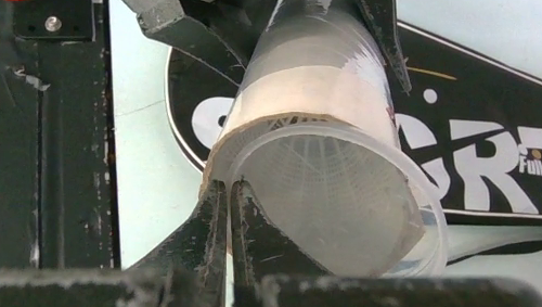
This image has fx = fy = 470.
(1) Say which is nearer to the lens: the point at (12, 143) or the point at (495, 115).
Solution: The point at (12, 143).
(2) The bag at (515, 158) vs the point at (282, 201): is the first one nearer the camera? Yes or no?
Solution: no
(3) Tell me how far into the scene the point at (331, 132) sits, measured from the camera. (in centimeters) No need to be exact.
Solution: 14 cm, roughly.
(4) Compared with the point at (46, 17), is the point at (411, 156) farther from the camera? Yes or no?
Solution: yes
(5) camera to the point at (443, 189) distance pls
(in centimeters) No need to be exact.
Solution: Approximately 49 cm.
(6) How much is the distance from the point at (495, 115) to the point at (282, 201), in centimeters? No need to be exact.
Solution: I'd say 45 cm.
